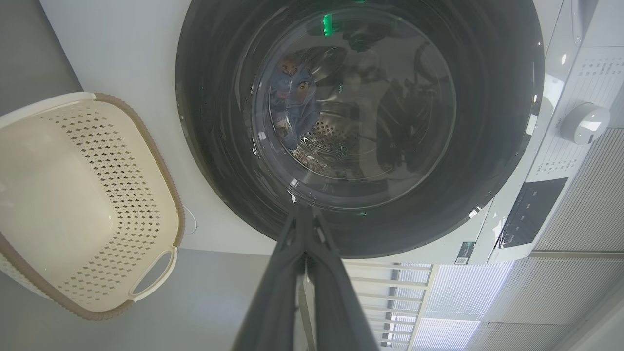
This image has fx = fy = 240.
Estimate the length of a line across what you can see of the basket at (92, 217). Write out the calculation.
Physical size ≈ 29.4 cm
Edge pixels: (92, 94), (92, 319)
Size in the image = 319 − 94 = 225 px
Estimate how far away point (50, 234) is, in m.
0.357
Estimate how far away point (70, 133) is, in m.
0.364
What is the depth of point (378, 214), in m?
0.404
